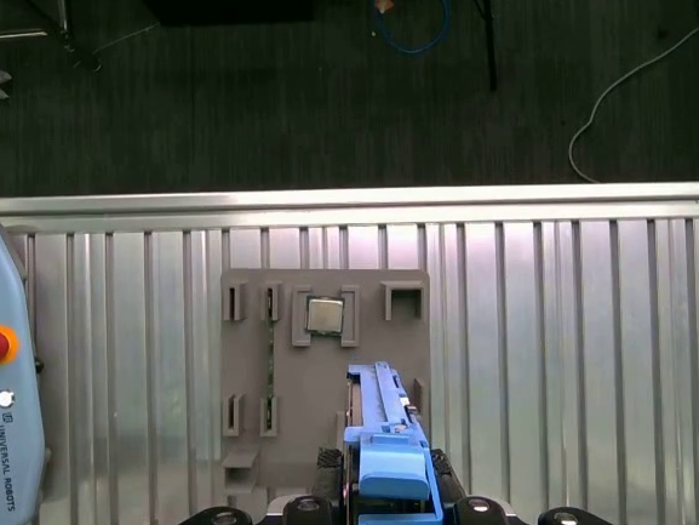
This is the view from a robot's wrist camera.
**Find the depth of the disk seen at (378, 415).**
0.5 ft

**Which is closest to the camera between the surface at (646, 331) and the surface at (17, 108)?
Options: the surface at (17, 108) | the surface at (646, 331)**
the surface at (646, 331)

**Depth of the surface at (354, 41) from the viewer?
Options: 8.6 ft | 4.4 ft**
4.4 ft

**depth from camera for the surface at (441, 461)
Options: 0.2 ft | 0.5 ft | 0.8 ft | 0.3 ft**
0.5 ft

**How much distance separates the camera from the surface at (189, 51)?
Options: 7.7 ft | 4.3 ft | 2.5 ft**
4.3 ft

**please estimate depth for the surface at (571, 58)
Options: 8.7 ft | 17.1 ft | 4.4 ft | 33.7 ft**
4.4 ft

